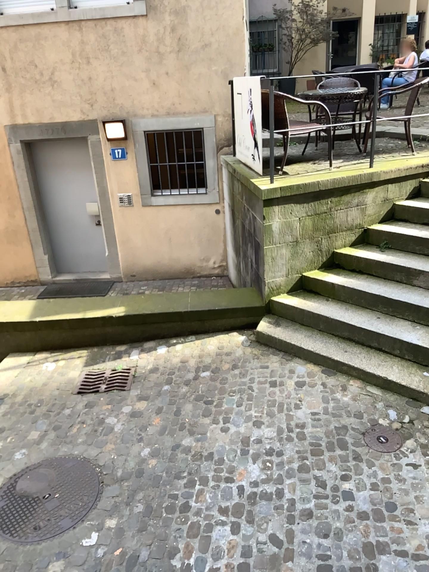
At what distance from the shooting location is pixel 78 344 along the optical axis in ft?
16.2

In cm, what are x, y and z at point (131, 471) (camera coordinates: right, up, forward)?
(-56, -132, 330)

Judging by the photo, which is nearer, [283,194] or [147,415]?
[147,415]

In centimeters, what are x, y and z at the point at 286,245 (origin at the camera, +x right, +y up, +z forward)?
(71, 33, 470)

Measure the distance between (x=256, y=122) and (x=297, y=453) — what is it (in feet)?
10.4

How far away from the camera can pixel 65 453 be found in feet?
11.5

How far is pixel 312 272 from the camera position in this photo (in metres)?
4.83

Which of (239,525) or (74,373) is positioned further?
(74,373)

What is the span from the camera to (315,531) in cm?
272

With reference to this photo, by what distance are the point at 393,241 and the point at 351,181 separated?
0.75 metres

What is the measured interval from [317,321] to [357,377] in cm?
72

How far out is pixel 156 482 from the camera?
318 centimetres

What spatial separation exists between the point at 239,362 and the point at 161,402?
84 cm

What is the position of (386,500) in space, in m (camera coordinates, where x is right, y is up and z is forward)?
(1.04, -1.32, 2.86)

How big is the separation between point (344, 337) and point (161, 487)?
2130 millimetres

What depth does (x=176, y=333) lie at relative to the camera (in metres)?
4.93

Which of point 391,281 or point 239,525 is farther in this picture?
point 391,281

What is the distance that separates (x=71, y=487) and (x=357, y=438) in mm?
1989

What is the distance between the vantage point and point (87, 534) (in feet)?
9.39

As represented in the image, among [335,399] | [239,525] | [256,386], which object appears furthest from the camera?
[256,386]

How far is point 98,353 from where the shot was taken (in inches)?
190

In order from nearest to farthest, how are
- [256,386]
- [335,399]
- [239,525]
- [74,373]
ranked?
[239,525]
[335,399]
[256,386]
[74,373]

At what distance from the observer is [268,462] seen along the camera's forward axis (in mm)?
3236
